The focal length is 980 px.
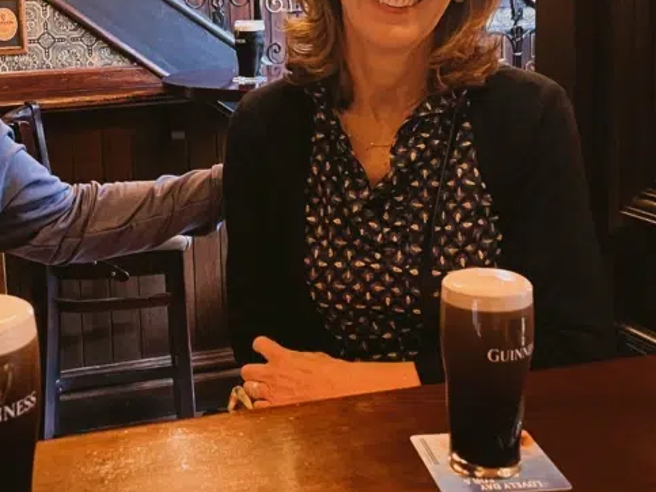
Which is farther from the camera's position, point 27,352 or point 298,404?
point 298,404

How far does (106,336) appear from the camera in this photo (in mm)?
3390

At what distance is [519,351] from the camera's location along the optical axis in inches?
36.6

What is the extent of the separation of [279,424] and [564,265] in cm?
56

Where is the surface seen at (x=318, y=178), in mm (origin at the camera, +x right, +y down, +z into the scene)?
(-16, -103, 1508)

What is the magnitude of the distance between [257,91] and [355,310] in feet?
1.33

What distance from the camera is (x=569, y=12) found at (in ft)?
5.49

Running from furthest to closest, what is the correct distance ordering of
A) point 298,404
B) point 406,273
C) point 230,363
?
point 230,363 → point 406,273 → point 298,404

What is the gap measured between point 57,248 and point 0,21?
6.42ft

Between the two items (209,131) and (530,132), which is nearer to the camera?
(530,132)

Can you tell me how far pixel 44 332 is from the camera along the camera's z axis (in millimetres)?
2768

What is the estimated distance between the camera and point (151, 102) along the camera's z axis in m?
3.52

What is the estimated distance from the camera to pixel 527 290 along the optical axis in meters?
0.94

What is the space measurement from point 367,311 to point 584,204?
34 cm

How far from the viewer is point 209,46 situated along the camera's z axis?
3.77m

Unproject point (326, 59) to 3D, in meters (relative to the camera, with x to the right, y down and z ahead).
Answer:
(0.00, -0.30, 1.58)

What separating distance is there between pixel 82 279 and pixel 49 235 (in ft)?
4.06

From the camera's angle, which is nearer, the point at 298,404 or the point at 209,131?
the point at 298,404

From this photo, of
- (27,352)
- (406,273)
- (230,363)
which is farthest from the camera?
(230,363)

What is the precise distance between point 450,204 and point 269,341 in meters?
0.33

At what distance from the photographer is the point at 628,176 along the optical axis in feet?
5.47

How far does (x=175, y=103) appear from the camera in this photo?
3570 millimetres

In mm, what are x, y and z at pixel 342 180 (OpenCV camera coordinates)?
(21, -100, 1492)
